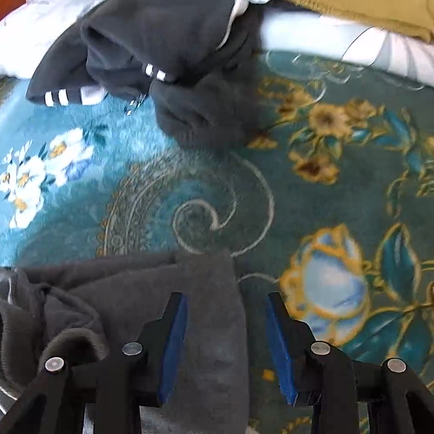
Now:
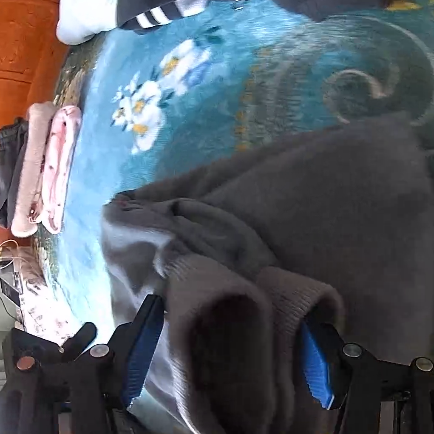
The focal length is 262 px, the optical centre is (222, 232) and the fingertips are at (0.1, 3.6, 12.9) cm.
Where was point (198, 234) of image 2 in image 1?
[58, 322]
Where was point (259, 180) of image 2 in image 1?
[111, 289]
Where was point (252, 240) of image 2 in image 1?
[97, 335]
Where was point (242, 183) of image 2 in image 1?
[97, 287]
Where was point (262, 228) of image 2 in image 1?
[106, 327]
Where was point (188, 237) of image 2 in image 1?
[49, 322]
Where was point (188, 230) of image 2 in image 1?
[51, 316]
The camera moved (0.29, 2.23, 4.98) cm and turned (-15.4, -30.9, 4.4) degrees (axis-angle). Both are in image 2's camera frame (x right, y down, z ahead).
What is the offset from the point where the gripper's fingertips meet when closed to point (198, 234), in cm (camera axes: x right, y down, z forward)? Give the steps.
Same point in image 1: (58, 322)
Lens distortion: too large to triangulate
Depth: about 14.3 cm
Right of the camera = (x - centre x) * depth / focal length = (198 - 222) * 14.3 / 262 = -1.3 cm
Down from the camera = (y - centre y) * depth / focal length = (234 - 232) * 14.3 / 262 = 0.1 cm
Offset = (right, down, depth) - fingertips = (-1.3, 0.1, 14.3) - (0.1, 3.6, 12.9) = (-1.4, -3.5, 1.4) cm
Would the fingertips close on that exact spot? no
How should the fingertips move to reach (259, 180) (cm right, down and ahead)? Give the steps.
Same point in image 1: (111, 289)
Lens distortion: too large to triangulate
Depth: about 15.2 cm
Right of the camera = (x - centre x) * depth / focal length = (259 - 222) * 15.2 / 262 = 2.1 cm
Down from the camera = (y - centre y) * depth / focal length = (180 - 232) * 15.2 / 262 = -3.0 cm
Offset = (right, down, depth) - fingertips = (2.1, -3.0, 15.2) - (0.1, 3.6, 12.9) = (2.0, -6.6, 2.3) cm
Would the fingertips close on that exact spot? no
